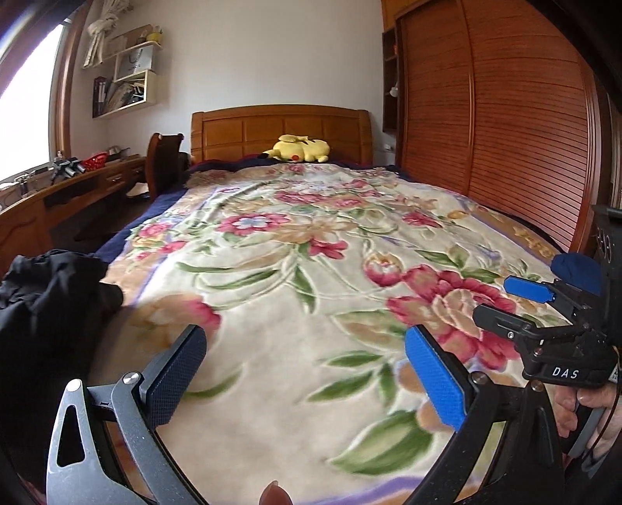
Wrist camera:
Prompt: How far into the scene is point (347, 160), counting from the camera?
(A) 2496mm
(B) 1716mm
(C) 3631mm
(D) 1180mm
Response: (B) 1716mm

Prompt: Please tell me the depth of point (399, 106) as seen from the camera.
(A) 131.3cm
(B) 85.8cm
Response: (A) 131.3cm

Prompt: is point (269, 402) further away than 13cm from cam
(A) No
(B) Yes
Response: (B) Yes

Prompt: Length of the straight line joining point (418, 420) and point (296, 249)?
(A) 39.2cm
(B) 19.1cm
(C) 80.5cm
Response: (A) 39.2cm

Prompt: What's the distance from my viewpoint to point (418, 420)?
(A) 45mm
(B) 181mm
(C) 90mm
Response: (B) 181mm

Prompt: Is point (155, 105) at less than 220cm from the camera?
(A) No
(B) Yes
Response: (B) Yes

